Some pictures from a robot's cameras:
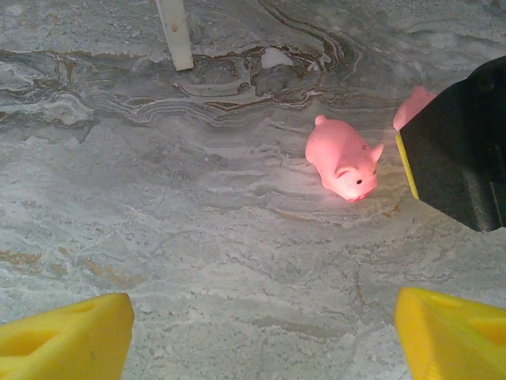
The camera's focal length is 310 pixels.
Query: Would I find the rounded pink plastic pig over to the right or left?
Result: Right
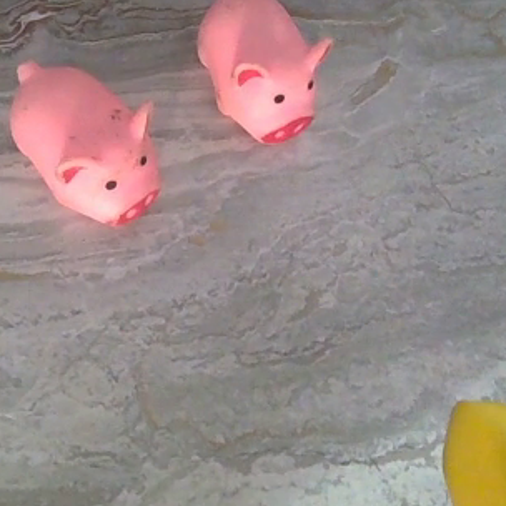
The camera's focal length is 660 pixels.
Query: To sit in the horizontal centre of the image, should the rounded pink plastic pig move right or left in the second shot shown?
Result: Right
